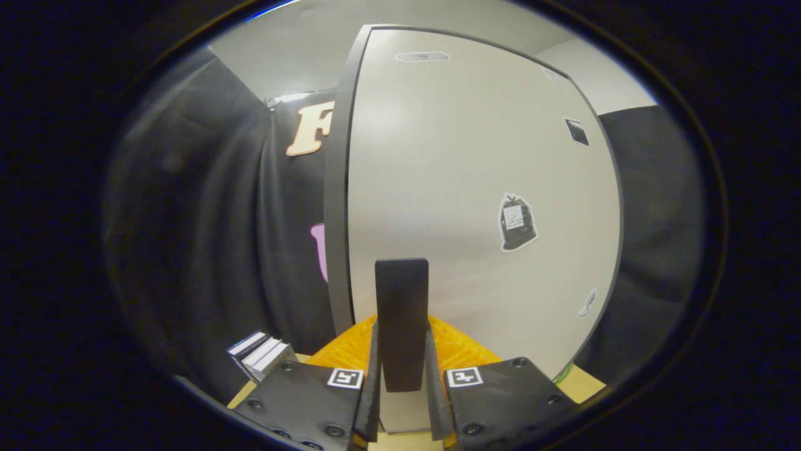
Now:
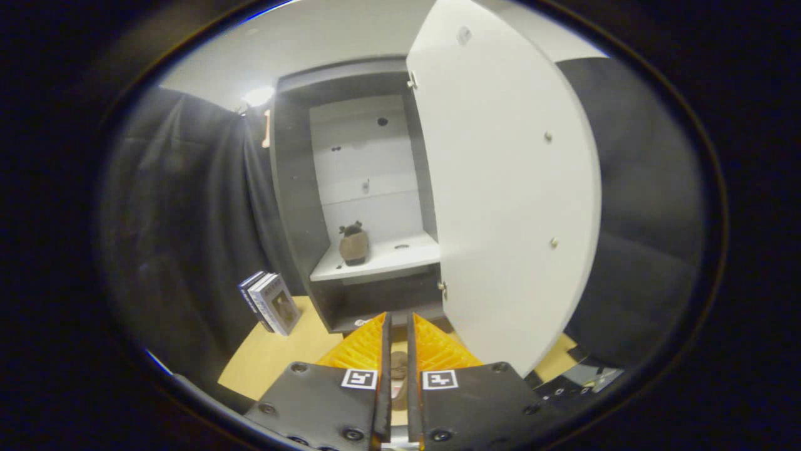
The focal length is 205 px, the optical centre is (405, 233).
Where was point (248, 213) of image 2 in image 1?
[251, 238]
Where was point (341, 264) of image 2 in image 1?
hidden
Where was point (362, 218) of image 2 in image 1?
hidden
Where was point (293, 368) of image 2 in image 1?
on the gripper
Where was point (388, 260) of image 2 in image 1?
hidden
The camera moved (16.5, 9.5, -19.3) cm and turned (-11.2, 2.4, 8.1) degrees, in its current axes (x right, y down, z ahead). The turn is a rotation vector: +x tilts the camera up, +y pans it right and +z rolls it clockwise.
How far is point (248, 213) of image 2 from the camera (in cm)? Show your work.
Match in image 1: (251, 238)
Lens distortion: too large to triangulate
Estimated depth ≈ 75.2 cm
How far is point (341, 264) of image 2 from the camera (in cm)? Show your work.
Match in image 1: hidden, so can't triangulate
Estimated depth ≈ 51.1 cm
